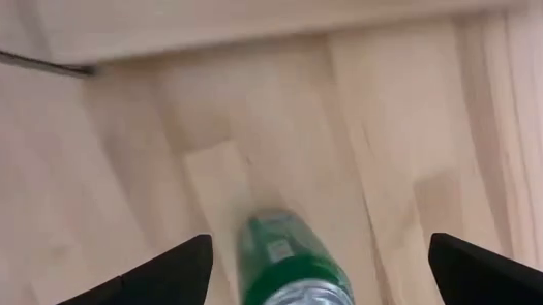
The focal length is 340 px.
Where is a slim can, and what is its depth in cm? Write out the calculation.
Pixel: (294, 287)
Opposite edges: (240, 296), (348, 285)
Span in pixels = sqrt((348 - 240)**2 + (296 - 285)**2) = 109 px
Physical span ~ 5.3 cm
Depth = focal length * physical span / span in pixels = 340 * 5.3 / 109 = 16.5 cm
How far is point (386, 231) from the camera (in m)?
0.300
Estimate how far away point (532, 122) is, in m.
0.310
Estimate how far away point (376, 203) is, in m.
0.293
